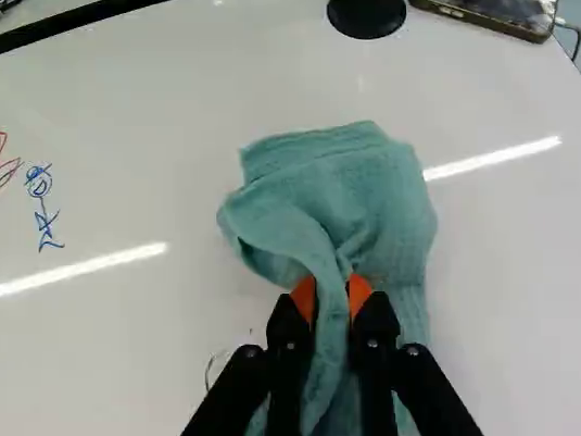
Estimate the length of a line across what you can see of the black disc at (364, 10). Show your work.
Real size ≈ 8.9 cm
Opposite edges: (327, 10), (405, 10)
Size in pixels = 405 − 327 = 78 px
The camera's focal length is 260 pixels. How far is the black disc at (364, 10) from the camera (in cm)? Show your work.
Depth = focal length × real size ÷ size in pixels = 260 × 8.9 ÷ 78 = 29.7 cm
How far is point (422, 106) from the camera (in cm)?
25.9
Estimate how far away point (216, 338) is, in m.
0.20
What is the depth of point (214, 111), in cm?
26.1
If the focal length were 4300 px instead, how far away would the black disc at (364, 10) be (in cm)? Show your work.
Depth = focal length × real size ÷ size in pixels = 4300 × 8.9 ÷ 78 = 490.6 cm
